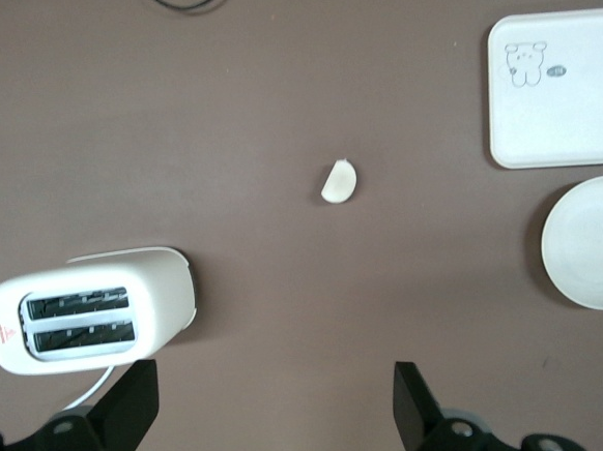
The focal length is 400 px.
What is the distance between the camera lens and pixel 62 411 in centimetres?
65.9

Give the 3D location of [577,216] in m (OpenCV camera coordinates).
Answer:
(0.418, -0.013, 0.604)

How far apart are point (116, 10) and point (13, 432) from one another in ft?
2.34

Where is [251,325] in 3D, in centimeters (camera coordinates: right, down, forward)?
(-8.1, 16.1, 64.1)

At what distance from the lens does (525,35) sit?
0.59m

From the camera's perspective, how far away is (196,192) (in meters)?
0.63

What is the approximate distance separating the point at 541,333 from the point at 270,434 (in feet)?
1.51

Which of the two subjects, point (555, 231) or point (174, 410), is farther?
point (174, 410)

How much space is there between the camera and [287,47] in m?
0.61

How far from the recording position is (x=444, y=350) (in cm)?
62.9

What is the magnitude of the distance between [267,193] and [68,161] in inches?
12.74

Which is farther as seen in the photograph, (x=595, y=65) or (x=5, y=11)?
(x=5, y=11)

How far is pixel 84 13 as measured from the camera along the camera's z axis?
2.049 ft

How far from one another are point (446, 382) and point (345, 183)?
0.36 m

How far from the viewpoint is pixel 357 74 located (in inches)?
24.09

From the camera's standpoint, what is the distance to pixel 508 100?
59.7cm

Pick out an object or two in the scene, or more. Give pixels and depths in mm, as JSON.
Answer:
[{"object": "tray", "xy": [562, 91], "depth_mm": 589}, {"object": "bun", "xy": [340, 182], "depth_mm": 589}, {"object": "plate", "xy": [591, 242], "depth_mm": 606}]

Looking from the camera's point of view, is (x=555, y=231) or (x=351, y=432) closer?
(x=555, y=231)
